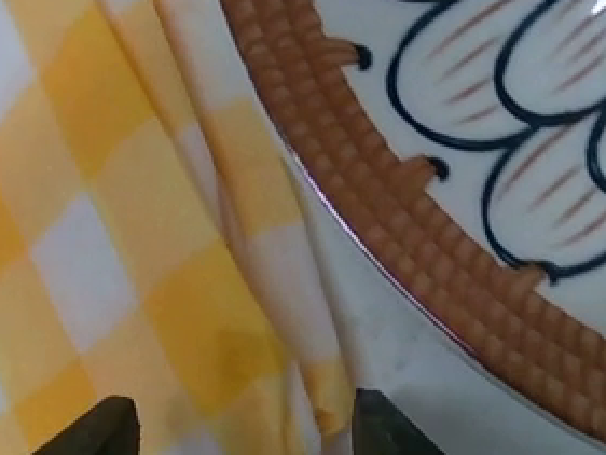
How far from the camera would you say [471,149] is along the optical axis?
0.13m

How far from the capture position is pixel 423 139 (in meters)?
0.12

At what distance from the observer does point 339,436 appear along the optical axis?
0.527ft

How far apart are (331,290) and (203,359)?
2.8 cm

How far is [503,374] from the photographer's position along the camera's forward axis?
4.33 inches

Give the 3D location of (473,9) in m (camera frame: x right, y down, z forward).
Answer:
(0.025, -0.032, 0.131)

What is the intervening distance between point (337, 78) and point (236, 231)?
1.88 inches

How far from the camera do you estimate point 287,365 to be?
0.16m

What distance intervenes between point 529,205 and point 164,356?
0.265 feet

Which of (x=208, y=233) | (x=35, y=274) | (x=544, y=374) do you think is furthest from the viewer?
(x=35, y=274)

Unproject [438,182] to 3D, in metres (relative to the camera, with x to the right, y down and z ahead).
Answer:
(0.019, -0.006, 0.123)

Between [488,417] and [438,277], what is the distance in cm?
4.5

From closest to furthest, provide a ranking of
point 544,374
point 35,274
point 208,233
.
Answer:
point 544,374 → point 208,233 → point 35,274

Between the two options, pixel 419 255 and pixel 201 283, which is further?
pixel 201 283

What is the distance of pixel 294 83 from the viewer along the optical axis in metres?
0.12

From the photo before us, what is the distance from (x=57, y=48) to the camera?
0.574 feet

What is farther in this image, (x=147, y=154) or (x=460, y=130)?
(x=147, y=154)

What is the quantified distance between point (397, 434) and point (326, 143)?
42 mm

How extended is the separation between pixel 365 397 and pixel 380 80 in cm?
5.1

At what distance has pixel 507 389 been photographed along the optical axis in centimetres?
11.0

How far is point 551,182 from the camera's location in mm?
124

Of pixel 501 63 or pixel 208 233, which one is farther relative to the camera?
pixel 208 233

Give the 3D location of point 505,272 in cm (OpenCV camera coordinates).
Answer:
(2.8, 0.6, 11.8)
